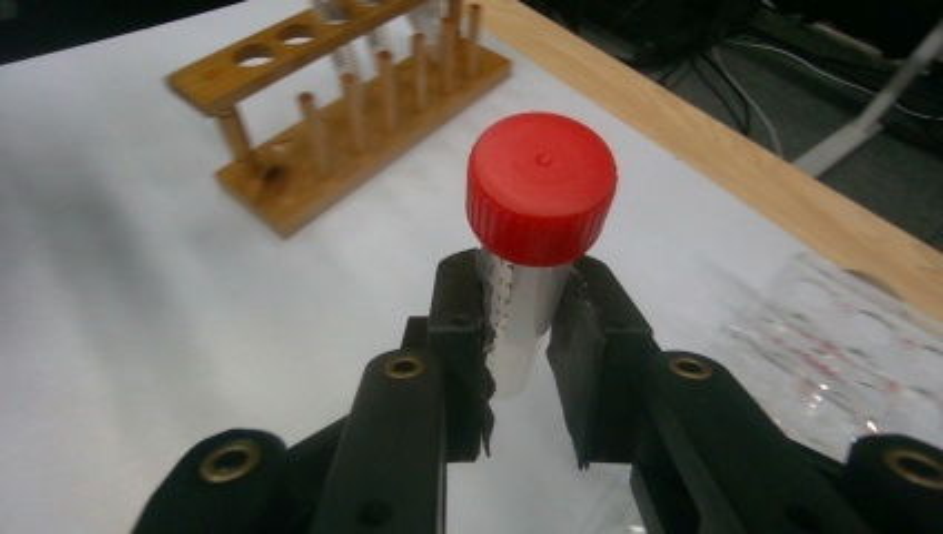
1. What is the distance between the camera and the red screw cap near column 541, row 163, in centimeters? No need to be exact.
It's about 5 cm away.
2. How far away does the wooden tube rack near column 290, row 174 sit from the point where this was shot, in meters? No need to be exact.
It's roughly 0.31 m from the lens.
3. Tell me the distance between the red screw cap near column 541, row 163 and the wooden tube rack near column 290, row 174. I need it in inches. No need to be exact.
Looks like 11 in.
